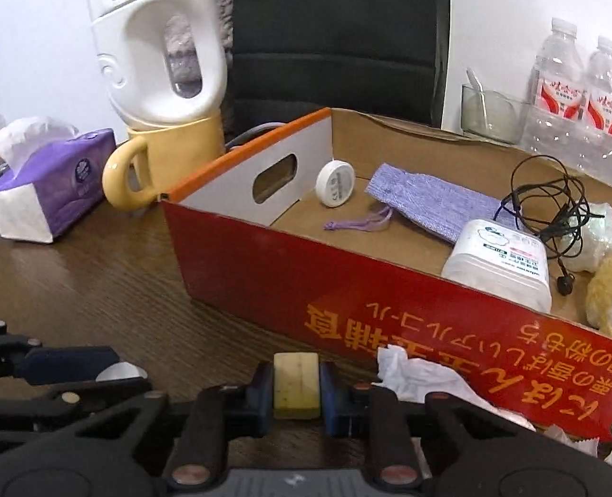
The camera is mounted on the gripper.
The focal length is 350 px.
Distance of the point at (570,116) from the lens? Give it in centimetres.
30

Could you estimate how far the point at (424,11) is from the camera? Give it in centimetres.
28

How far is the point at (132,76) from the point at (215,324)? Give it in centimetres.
23

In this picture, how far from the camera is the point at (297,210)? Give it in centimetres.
30

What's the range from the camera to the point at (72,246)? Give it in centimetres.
27

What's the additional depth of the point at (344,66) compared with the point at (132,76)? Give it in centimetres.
9

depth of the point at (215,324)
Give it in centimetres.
20

